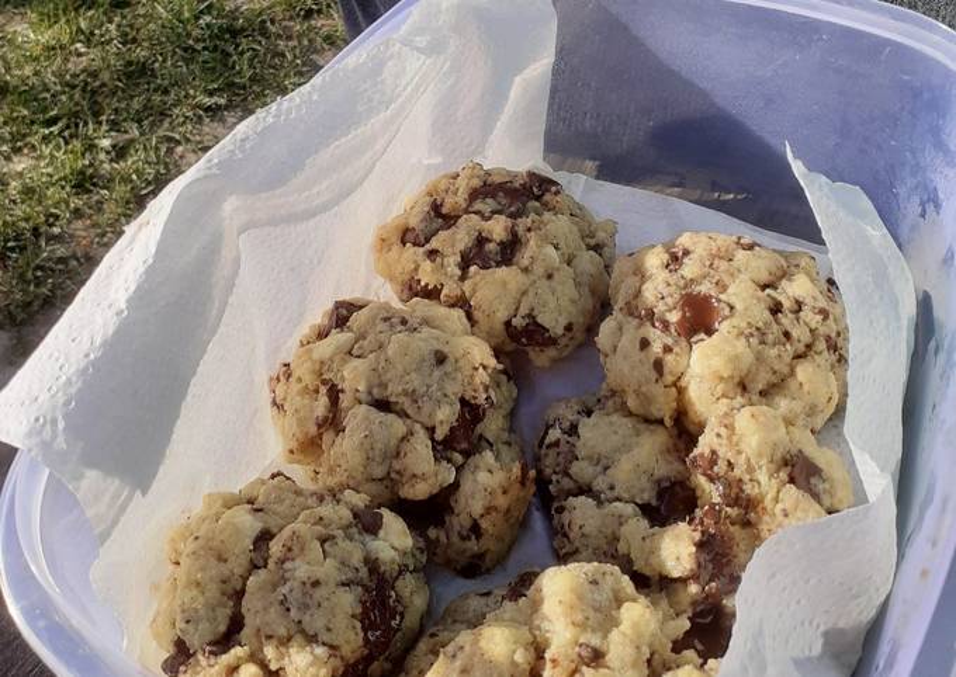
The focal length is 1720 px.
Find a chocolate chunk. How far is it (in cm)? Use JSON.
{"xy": [714, 552], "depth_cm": 40.4}
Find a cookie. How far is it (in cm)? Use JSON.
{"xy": [681, 499], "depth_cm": 42.1}
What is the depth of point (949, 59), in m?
0.449
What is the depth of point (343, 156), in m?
0.464
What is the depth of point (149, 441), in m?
0.399
